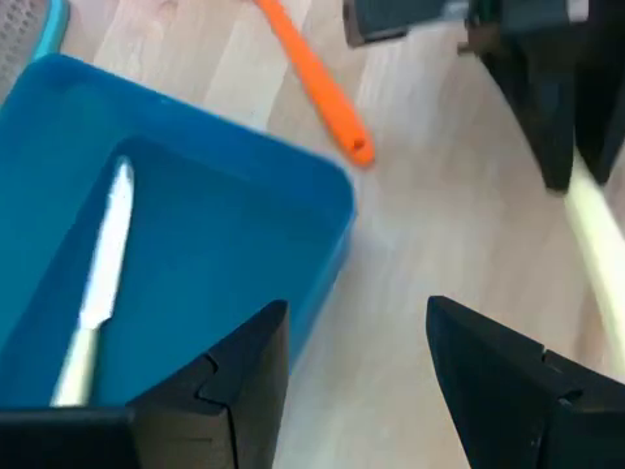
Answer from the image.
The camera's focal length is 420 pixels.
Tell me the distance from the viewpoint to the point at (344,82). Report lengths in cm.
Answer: 25.6
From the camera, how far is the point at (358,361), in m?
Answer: 0.218
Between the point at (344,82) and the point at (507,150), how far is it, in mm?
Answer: 102
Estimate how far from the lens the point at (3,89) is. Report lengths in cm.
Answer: 28.6
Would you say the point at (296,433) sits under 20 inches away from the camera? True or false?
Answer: True.
